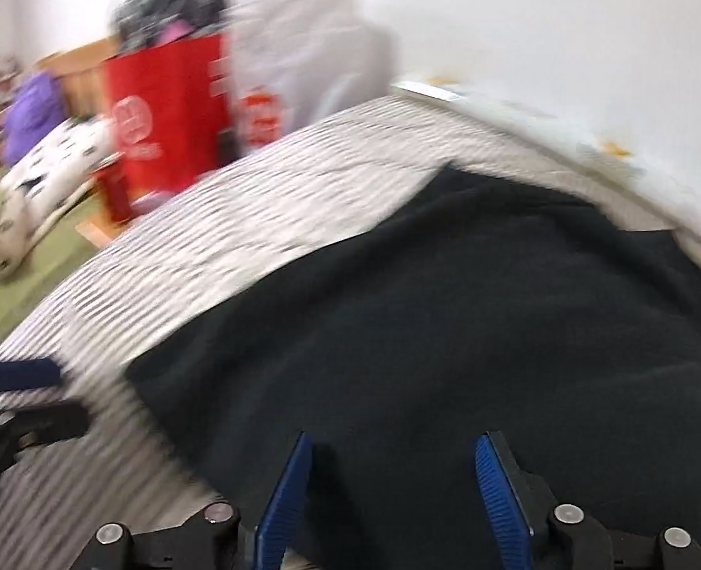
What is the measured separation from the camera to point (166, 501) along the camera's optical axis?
134mm

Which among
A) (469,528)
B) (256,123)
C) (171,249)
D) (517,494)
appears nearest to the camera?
(517,494)

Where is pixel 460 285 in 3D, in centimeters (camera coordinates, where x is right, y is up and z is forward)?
(6.1, 0.1, 21.0)

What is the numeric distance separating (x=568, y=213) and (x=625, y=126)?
29.3cm

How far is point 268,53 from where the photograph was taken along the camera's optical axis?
51.0 cm

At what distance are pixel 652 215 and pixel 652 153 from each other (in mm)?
114

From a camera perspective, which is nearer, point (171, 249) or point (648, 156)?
point (171, 249)

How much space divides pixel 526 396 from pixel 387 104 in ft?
1.266

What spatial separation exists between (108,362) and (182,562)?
0.159 m

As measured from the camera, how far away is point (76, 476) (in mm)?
134

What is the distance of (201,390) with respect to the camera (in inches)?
6.59

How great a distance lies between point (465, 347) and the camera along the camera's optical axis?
6.85 inches

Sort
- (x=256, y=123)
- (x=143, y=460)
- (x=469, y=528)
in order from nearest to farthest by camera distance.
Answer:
1. (x=469, y=528)
2. (x=143, y=460)
3. (x=256, y=123)

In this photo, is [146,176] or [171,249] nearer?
[171,249]

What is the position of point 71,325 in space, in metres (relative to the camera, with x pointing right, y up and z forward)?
(-0.177, -0.018, 0.195)

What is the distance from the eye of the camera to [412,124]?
38.8cm

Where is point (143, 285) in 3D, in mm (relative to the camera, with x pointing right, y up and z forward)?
(-130, 3, 217)

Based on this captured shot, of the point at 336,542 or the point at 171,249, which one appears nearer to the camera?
the point at 336,542

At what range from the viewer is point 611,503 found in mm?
114

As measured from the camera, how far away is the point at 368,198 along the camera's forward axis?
282 mm

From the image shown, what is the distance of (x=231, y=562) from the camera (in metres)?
0.061

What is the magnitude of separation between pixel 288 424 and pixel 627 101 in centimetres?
54.0

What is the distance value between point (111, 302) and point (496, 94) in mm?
523
